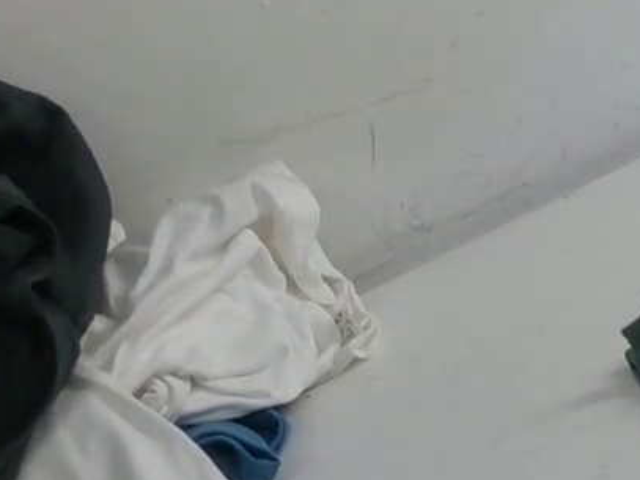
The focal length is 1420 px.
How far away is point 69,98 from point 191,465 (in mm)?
236

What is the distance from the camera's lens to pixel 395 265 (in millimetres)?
850

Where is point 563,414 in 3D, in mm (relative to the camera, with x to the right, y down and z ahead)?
(105, 76, 611)

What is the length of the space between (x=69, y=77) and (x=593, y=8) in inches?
11.48

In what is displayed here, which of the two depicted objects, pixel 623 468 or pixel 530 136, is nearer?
pixel 623 468

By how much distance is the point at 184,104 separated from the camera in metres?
0.797

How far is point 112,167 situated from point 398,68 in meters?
0.164

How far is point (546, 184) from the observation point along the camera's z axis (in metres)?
0.856

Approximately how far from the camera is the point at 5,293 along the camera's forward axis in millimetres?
650

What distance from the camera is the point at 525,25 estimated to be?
2.691 ft

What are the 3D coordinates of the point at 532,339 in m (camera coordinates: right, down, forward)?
(0.102, 0.048, 0.686)

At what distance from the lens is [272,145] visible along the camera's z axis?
0.814 metres

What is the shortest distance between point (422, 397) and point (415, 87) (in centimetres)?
21.3

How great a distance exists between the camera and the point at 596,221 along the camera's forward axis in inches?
30.62

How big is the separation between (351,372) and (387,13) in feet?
0.670

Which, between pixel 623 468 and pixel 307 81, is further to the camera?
pixel 307 81

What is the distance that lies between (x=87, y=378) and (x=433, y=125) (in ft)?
0.899

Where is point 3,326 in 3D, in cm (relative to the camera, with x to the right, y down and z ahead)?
(-13.4, 3.9, 65.2)

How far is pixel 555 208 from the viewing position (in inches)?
32.22

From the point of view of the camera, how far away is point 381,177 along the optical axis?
83.3cm
